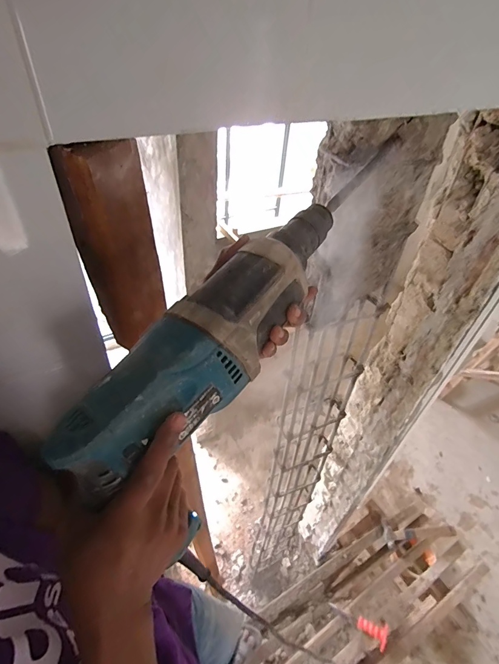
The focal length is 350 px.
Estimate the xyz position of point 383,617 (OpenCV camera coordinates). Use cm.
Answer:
(50.2, 107.5, 132.0)

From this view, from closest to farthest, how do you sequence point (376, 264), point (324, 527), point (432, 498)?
point (376, 264) → point (324, 527) → point (432, 498)

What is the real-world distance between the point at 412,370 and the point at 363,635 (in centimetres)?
97.2

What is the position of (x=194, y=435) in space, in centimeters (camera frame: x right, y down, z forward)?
(-39.8, 74.7, 252.7)

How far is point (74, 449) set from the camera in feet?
0.75

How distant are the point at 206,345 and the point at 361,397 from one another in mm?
1077

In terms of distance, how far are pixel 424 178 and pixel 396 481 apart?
2465mm

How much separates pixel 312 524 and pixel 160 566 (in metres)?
1.89

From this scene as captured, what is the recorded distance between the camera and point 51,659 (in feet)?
0.82

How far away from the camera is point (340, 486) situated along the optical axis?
4.928 feet

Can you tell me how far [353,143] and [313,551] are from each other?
7.317 feet

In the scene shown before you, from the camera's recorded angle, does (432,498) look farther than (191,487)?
Yes

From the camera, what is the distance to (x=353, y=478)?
4.571 feet

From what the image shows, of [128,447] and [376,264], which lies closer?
[128,447]

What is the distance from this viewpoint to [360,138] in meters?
0.44

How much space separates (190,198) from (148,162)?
1.075 feet

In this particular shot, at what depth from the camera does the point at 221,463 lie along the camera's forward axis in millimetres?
2497

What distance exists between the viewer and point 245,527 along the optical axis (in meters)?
2.18

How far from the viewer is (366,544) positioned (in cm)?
144.5

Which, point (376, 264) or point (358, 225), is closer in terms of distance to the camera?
point (358, 225)

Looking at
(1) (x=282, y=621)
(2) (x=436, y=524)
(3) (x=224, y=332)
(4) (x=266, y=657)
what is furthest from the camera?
(2) (x=436, y=524)

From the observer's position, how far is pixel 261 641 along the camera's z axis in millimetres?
1161

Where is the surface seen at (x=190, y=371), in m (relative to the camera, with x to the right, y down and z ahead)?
(-0.044, 0.029, 0.264)
